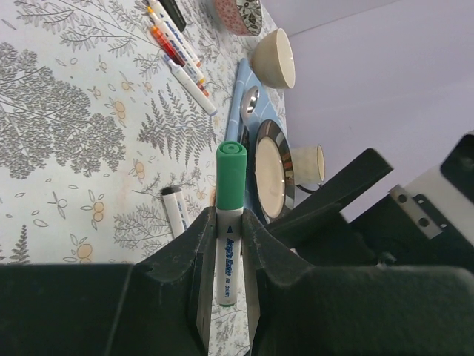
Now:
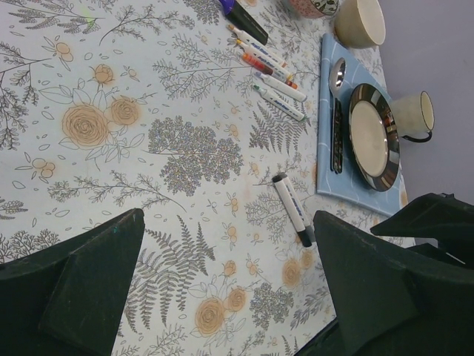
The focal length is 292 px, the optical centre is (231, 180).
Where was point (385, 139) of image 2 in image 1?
[283, 181]
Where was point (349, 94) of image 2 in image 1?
[256, 127]
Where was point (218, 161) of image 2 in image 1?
[86, 142]
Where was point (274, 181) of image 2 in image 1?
[163, 193]
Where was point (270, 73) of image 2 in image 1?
[181, 64]
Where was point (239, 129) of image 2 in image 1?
[128, 112]
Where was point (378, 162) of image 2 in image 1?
[275, 204]
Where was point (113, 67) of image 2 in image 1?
out of view
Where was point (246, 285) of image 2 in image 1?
hidden
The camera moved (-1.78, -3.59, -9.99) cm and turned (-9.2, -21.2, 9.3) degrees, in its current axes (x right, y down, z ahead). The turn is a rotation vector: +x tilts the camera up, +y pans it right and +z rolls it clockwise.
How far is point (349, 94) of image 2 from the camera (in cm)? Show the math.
Match in image 1: (256, 127)
Lens distortion: small
Without the rotation = (256, 127) rotated by (9.2, 21.2, -9.3) degrees = (363, 54)
Shift in y = 54 - 94 = -40 px
Pixels from centre = 54 - 180 = -126 px
Depth = (focal length * move down - pixels from centre * move ahead) / shift = (292 * (-3.59) - (-126) * (-9.99)) / (-40) = (-1048.28 - 1258.74) / (-40) = -2307.02 / (-40) = 57.7 cm
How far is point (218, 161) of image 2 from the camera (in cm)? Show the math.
Match in image 1: (86, 142)
Lens distortion: small
Without the rotation = (86, 142) rotated by (9.2, 21.2, -9.3) degrees = (195, 113)
Shift in y = 113 - 161 = -48 px
Pixels from centre = 113 - 180 = -67 px
Depth = (focal length * move down - pixels from centre * move ahead) / shift = (292 * (-3.59) - (-67) * (-9.99)) / (-48) = (-1048.28 - 669.33) / (-48) = -1717.61 / (-48) = 35.8 cm
